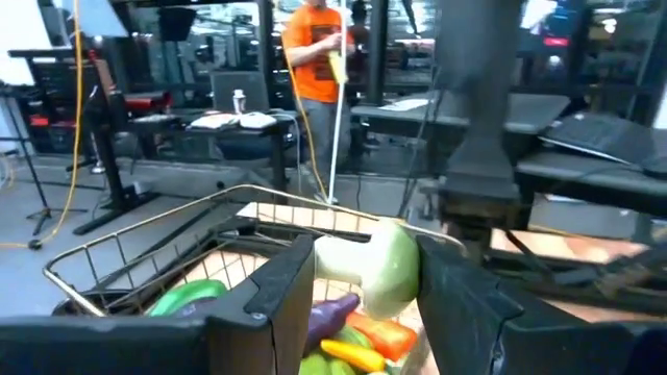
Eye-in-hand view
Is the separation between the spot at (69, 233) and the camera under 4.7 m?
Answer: yes
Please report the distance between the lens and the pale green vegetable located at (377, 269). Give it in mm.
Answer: 98 mm
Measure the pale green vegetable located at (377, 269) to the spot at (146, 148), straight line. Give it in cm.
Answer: 409.2 cm
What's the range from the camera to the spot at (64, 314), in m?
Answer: 0.339 m
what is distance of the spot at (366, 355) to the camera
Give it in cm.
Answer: 26.5 cm
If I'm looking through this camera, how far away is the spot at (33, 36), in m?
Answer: 3.074 m
